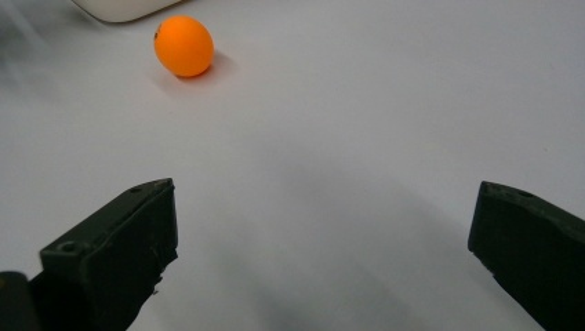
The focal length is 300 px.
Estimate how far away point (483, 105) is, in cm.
18.5
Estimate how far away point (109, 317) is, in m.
0.05
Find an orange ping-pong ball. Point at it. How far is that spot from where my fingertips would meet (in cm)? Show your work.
Where the fingertips would meet: at (315, 182), depth: about 11.2 cm
Orange ping-pong ball: at (184, 42), depth: about 19.8 cm
Ahead = object depth - fingertip depth = 19.8 - 11.2 = 8.6 cm
Right of the fingertips: about -8.0 cm
Down from the fingertips: about -8.8 cm
Straight-line distance = sqrt(ahead^2 + right^2 + down^2) = sqrt(8.6^2 + (-8.0)^2 + (-8.8)^2) = 14.7 cm
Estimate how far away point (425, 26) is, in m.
0.25
